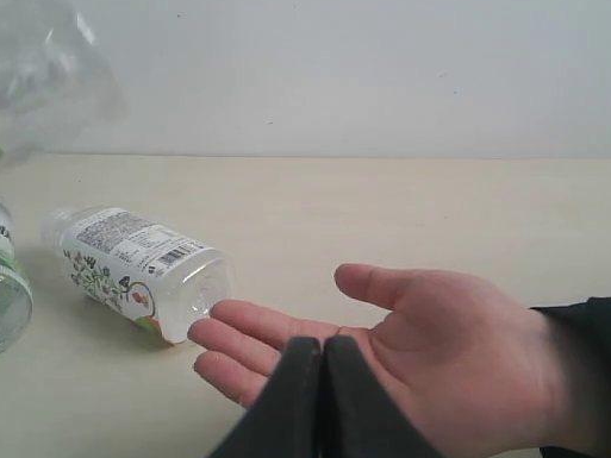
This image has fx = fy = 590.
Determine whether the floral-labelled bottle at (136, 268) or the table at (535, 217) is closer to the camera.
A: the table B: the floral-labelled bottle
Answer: B
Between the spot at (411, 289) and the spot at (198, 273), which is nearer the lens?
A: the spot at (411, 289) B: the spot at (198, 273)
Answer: A
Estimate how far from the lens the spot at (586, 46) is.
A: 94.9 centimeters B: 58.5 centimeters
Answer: B
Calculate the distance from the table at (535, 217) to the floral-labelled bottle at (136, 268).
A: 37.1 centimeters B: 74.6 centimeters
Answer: A
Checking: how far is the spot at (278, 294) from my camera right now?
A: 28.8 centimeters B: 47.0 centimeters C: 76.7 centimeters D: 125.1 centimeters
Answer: B
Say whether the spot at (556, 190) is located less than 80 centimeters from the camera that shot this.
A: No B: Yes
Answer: B
